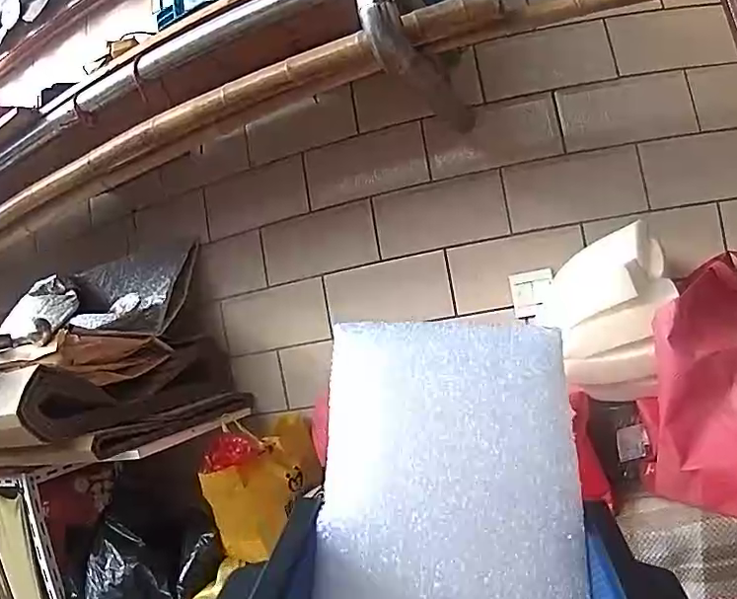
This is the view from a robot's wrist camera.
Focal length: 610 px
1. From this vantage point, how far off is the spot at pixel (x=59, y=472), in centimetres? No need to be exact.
It's about 117 centimetres away.
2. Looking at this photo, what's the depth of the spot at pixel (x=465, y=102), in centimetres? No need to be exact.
Roughly 119 centimetres.
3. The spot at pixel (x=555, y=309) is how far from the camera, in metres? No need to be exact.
Its depth is about 0.91 metres.
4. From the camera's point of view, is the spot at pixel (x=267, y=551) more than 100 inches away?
no
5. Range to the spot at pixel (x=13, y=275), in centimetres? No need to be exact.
Approximately 171 centimetres.
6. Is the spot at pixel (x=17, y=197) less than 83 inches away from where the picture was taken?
yes
